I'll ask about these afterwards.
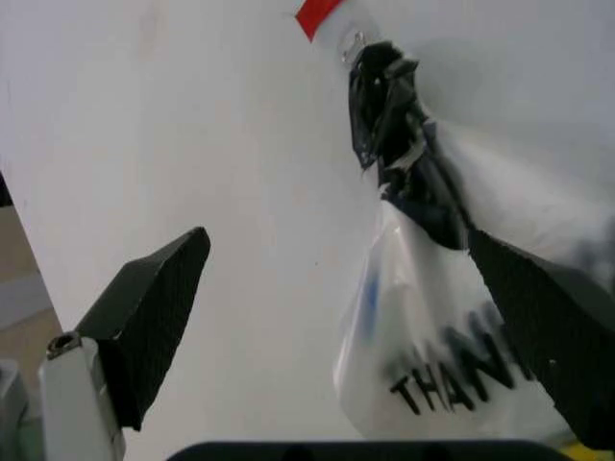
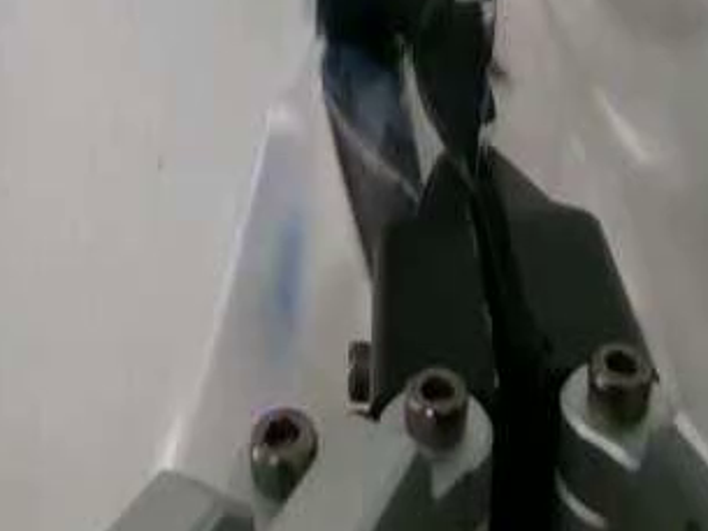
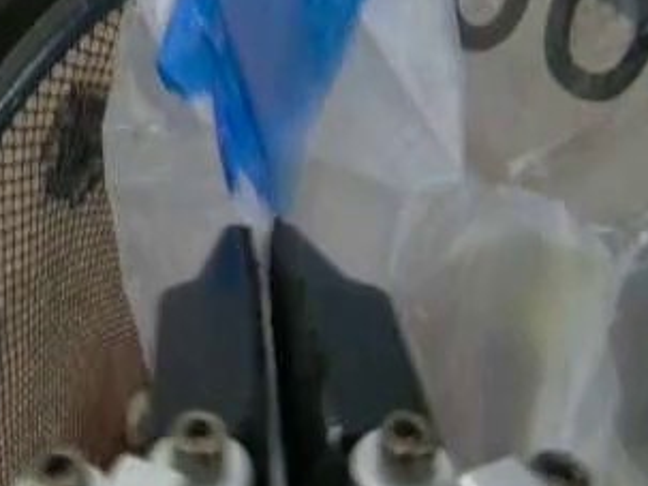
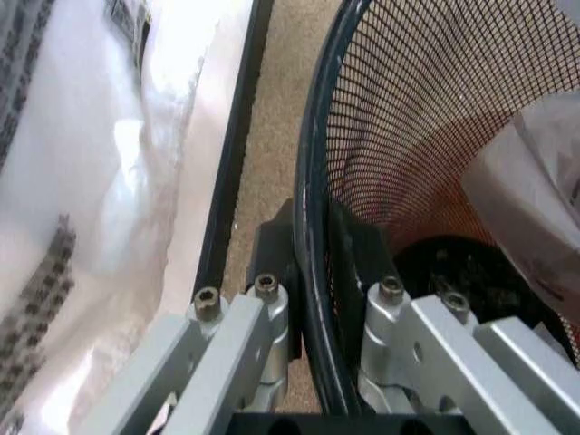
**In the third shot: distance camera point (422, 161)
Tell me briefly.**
Somewhere near 6.5 inches.

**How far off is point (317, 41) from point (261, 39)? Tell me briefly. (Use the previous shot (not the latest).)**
Roughly 0.5 inches in a straight line.

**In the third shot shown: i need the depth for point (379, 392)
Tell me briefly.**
3.9 inches, roughly.

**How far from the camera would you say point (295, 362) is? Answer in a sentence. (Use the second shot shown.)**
It's 9.6 inches away.

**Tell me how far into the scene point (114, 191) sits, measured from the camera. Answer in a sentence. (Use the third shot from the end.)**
That's 11.0 inches.

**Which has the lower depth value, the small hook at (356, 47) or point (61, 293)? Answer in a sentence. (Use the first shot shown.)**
The nearer one is the small hook at (356, 47).

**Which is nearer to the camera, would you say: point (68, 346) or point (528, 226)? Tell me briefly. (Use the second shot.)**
Closer: point (528, 226)

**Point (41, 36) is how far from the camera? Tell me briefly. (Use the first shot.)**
Maybe 22.0 inches.

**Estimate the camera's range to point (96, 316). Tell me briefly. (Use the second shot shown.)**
Estimated at 11.7 inches.

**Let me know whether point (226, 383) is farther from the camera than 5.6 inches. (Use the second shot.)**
yes

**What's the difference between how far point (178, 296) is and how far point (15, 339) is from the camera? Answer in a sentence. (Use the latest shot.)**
The gap is 7.2 inches.

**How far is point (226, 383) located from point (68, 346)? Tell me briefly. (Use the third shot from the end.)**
~3.3 inches

